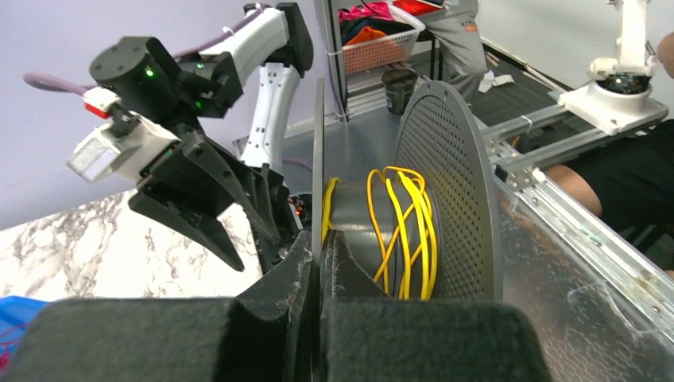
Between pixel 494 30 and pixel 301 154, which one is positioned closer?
pixel 301 154

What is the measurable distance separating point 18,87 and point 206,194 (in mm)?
590

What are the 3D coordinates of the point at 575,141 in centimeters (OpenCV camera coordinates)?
(51.1, -11.7, 74.2)

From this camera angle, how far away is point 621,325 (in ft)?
1.637

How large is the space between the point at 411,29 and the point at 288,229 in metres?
0.758

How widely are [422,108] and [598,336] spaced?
51.3 centimetres

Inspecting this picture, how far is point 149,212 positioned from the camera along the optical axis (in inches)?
12.55

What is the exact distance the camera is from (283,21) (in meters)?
0.547

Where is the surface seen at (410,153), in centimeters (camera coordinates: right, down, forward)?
(4.1, -2.4, 20.2)

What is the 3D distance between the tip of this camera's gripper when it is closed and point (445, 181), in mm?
63

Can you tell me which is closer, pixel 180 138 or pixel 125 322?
pixel 125 322

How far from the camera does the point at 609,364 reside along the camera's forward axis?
46.6cm

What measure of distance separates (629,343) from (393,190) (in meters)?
0.528

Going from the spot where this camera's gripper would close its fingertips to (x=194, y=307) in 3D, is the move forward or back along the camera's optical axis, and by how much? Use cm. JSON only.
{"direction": "back", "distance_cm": 11.6}

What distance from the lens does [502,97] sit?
227.5cm

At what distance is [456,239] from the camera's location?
5.86 inches

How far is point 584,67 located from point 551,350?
7.312 feet

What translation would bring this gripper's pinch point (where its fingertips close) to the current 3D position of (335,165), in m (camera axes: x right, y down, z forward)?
(-0.003, -0.087, 0.652)

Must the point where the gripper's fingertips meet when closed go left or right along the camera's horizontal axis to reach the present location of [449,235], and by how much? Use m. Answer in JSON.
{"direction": "right", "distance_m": 0.057}

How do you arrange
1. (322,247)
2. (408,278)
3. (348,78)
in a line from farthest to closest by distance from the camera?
1. (348,78)
2. (408,278)
3. (322,247)

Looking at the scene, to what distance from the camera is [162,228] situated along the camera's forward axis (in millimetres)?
724

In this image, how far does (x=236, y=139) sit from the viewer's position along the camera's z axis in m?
0.898

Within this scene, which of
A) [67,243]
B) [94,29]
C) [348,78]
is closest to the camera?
[94,29]

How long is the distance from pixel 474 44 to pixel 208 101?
1420 millimetres

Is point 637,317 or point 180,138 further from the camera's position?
point 637,317

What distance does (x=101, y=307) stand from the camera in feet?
0.108

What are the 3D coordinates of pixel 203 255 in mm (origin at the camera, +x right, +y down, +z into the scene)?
(-265, 116, 666)
